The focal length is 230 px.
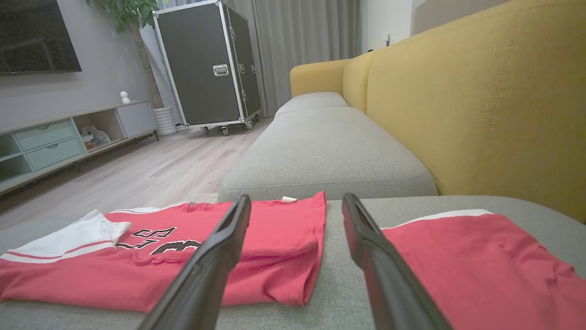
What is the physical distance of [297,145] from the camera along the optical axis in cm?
70.9

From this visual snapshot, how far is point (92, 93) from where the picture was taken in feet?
7.468

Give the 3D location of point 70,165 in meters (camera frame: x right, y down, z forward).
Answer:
(-2.145, -0.169, 2.095)

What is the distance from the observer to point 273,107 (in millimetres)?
3511

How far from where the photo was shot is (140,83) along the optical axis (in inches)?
115.88

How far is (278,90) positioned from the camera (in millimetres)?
3396

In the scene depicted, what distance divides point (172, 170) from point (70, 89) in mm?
1458

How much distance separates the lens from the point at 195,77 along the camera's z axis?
7.767 ft

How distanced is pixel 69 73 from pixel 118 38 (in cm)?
90.3

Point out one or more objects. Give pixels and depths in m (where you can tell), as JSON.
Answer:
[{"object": "black wheeled case", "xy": [206, 64], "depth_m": 2.305}, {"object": "jersey", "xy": [256, 248]}]

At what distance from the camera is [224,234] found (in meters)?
0.084

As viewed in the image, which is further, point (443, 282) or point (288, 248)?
point (288, 248)

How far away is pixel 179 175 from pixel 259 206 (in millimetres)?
1442

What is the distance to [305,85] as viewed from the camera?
8.387 ft

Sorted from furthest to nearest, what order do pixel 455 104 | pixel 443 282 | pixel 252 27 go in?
pixel 252 27 > pixel 455 104 > pixel 443 282

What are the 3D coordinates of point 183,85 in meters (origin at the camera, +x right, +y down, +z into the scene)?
(-1.189, -1.057, 2.416)

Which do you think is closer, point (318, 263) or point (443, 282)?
point (443, 282)

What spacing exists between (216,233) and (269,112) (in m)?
3.659
